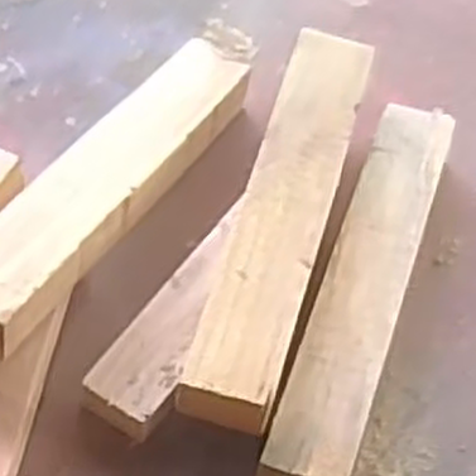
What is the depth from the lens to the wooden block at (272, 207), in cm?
77.1
